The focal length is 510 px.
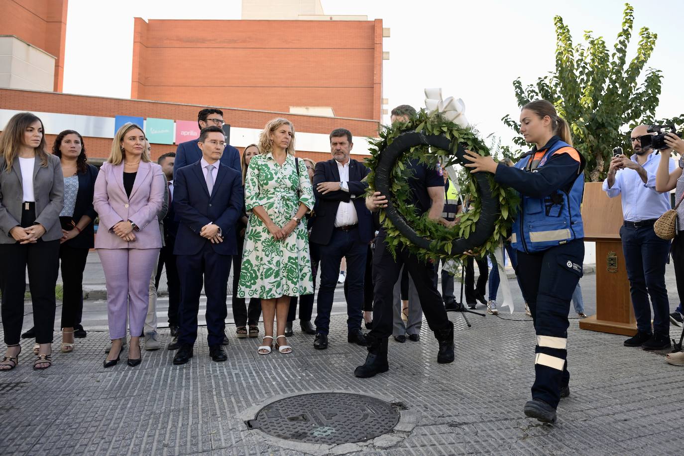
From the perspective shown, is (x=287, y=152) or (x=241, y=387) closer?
(x=241, y=387)

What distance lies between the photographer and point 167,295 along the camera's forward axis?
410 inches

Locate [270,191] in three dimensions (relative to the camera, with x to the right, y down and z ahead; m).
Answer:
(-0.75, -0.38, 5.30)

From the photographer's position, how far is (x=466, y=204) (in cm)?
423

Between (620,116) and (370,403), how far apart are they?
14881 mm

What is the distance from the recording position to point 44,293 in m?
4.77

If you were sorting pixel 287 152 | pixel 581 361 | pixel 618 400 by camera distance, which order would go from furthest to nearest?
pixel 287 152, pixel 581 361, pixel 618 400

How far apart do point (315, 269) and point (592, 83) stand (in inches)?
489

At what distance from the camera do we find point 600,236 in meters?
6.27

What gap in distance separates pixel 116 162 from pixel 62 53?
34936 millimetres

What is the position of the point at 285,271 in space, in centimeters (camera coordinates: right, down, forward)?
(-58, 45, 528)

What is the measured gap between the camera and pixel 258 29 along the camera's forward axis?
129 feet

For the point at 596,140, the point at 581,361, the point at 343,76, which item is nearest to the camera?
the point at 581,361

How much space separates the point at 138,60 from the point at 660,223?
39759 mm

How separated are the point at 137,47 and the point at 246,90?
8.53 meters

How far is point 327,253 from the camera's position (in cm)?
559

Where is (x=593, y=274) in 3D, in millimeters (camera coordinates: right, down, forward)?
(7051, 1290, 14211)

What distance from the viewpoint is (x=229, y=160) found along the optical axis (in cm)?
586

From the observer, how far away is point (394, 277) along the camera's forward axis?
15.0 feet

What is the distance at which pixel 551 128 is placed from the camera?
3.78m

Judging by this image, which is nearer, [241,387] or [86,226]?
[241,387]

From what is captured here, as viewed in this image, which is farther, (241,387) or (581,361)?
(581,361)

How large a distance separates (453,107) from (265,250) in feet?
7.87
